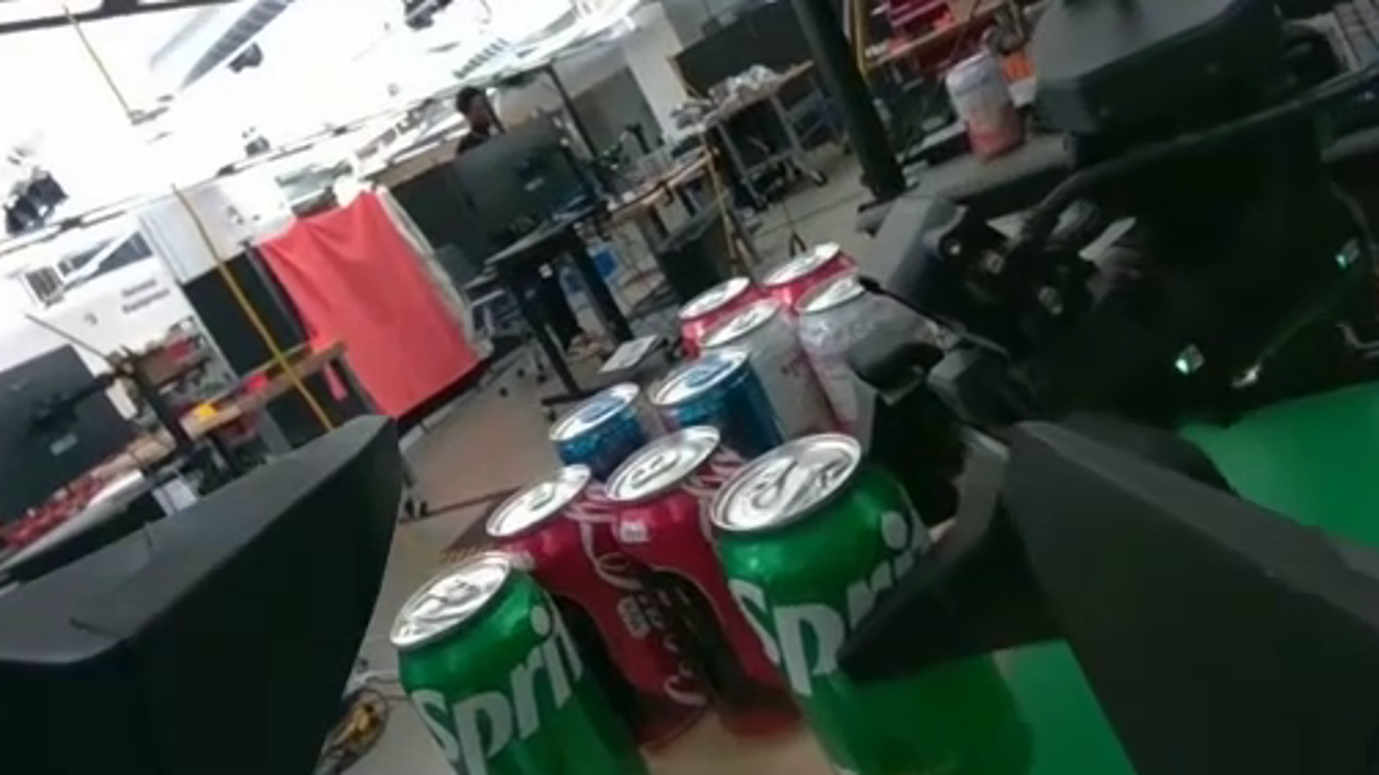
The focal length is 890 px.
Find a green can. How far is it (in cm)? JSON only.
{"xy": [504, 693], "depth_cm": 32.4}
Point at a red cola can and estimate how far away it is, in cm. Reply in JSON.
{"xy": [548, 526], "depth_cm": 38.4}
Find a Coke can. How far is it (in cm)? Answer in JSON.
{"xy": [762, 311], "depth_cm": 51.1}
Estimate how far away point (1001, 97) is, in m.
1.124
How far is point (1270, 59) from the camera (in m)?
0.239
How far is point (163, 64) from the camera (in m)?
4.734
